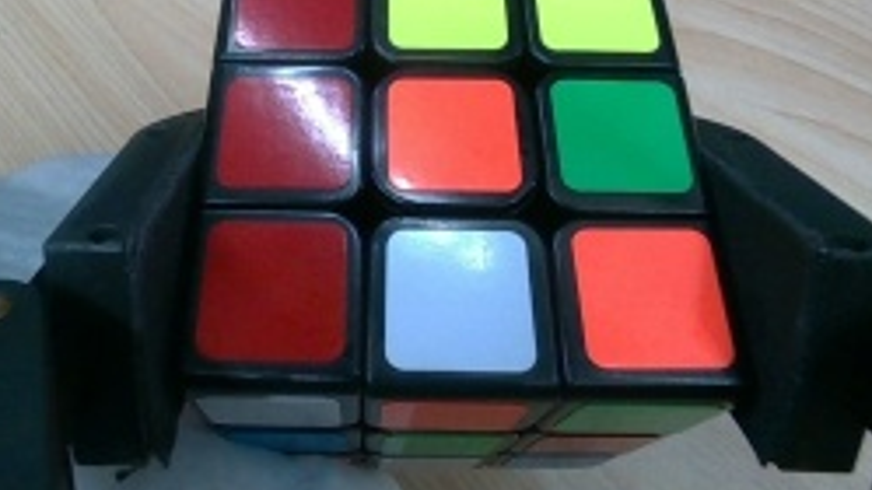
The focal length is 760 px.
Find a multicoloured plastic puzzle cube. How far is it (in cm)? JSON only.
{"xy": [460, 313], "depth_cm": 6.7}
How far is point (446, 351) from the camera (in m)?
0.065
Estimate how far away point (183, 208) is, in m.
0.072
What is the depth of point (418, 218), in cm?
7.2
